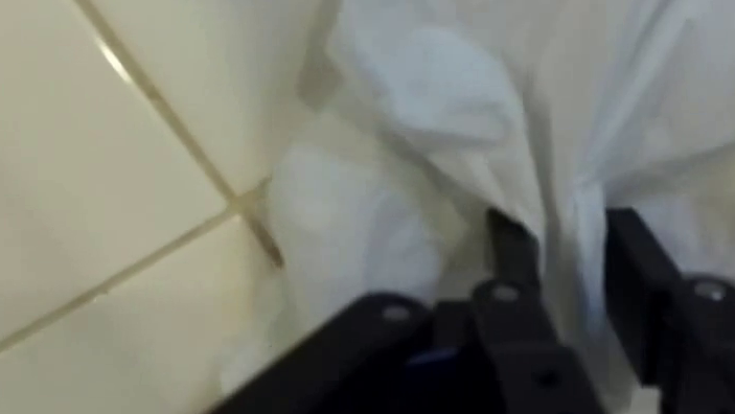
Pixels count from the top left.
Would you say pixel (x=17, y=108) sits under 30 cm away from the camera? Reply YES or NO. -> YES
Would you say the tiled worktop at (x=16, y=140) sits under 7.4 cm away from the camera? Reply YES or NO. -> NO
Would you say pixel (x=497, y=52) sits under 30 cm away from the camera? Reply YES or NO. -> YES
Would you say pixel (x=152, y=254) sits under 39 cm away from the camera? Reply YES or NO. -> YES
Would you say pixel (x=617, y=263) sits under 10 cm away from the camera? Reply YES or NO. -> NO
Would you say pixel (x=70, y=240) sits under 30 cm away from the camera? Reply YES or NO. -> YES
